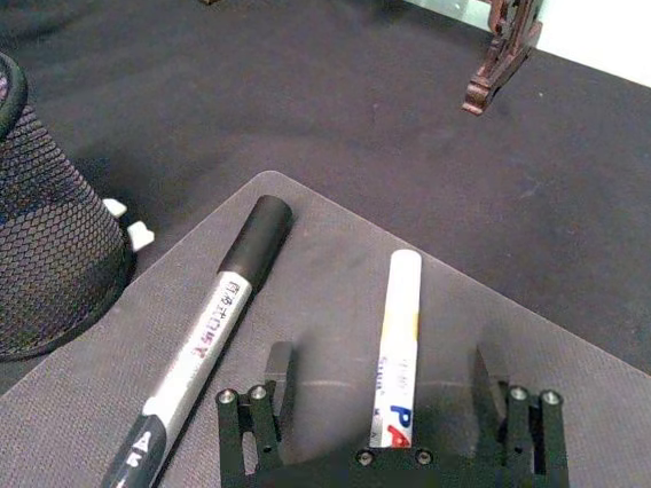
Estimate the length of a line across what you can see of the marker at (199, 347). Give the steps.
Actual span ≈ 1.4 cm
Edges: (185, 340), (217, 357)
Span in pixels = √((217 - 185)² + (357 - 340)²) = 36 px
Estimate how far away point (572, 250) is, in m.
0.227
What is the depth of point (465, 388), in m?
0.184
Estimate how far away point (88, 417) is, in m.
0.176
